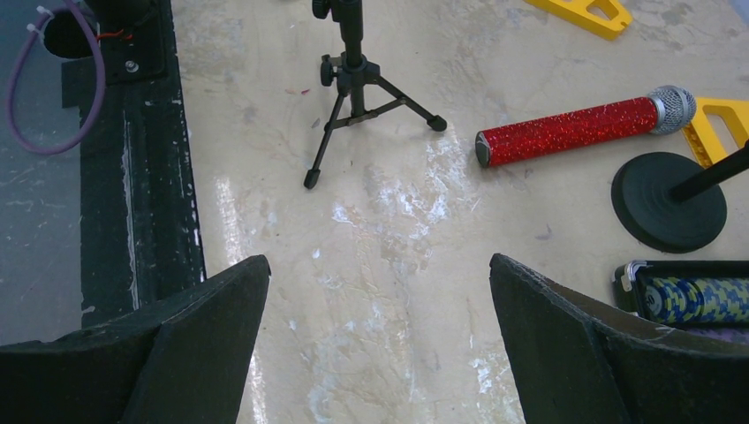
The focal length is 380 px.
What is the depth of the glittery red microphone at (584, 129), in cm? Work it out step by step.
Actual size ≈ 22.9 cm
Edge pixels: (477, 156), (695, 102)
Apparent size = √((695 − 477)² + (156 − 102)²) = 225 px
Depth = focal length × actual size ÷ apparent size = 380 × 22.9 ÷ 225 = 38.7 cm
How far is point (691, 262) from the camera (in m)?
0.345
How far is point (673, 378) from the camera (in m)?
0.056
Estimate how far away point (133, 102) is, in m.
0.431
